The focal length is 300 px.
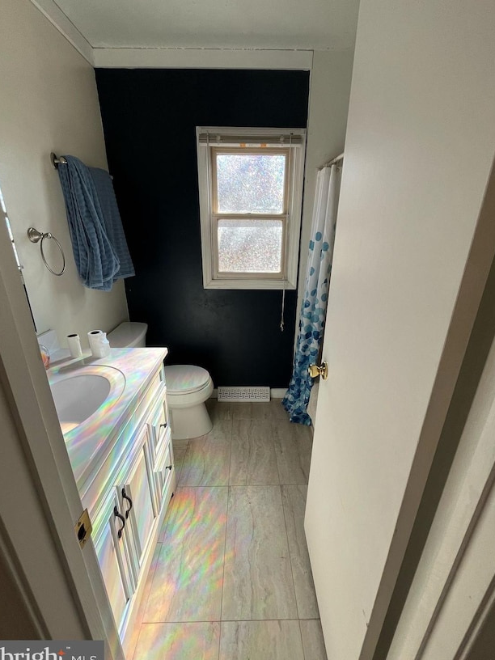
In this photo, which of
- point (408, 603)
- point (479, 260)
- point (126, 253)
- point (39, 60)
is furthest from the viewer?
point (126, 253)

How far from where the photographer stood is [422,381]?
49cm

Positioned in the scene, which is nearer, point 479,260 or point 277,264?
point 479,260

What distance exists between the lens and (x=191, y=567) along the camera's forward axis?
1.34m

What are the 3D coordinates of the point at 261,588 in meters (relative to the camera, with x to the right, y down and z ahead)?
(0.06, 1.10, 1.26)

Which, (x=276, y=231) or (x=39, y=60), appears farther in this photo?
(x=276, y=231)

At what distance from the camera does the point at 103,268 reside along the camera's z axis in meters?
1.67

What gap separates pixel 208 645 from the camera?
1.09 meters

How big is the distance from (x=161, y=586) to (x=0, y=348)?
1.41m

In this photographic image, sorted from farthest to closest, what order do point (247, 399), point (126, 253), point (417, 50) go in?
point (247, 399) > point (126, 253) > point (417, 50)

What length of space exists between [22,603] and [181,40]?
237 cm

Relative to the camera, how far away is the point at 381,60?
0.62 m

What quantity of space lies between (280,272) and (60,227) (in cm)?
139

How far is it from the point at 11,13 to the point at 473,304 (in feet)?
6.11

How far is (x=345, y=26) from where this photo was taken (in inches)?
61.7

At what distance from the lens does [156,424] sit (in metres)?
1.37

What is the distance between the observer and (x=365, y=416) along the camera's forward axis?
709 millimetres

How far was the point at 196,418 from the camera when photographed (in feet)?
6.80

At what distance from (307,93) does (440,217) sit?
1.88 metres

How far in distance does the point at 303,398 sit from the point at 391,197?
180 cm

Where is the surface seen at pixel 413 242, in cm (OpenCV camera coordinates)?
(29, -15, 52)

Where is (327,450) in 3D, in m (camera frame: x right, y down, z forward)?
(0.28, 0.42, 1.04)

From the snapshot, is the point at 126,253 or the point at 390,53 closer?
the point at 390,53
